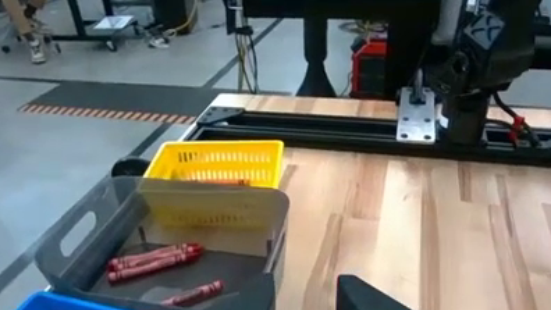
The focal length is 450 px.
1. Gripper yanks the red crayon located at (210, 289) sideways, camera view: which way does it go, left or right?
right
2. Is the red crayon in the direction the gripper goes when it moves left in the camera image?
yes
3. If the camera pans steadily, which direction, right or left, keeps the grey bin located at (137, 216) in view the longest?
left
